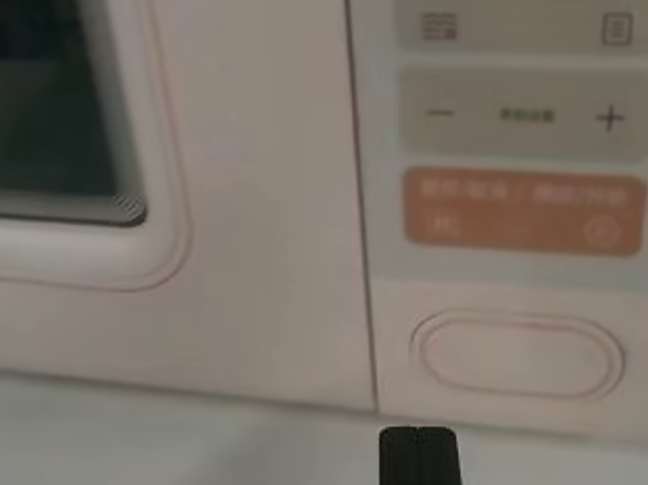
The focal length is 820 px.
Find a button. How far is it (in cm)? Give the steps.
Position in the image: (515, 354)
Endpoints: (413, 348), (623, 362)
Size in the image = sqrt((623 - 413)^2 + (362 - 348)^2) = 210 px
Physical size: about 5.7 cm
Depth = focal length * physical size / size in the image = 820 * 5.7 / 210 = 22.3 cm
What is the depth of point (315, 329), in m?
0.23
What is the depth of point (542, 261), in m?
0.21
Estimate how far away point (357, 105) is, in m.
0.20
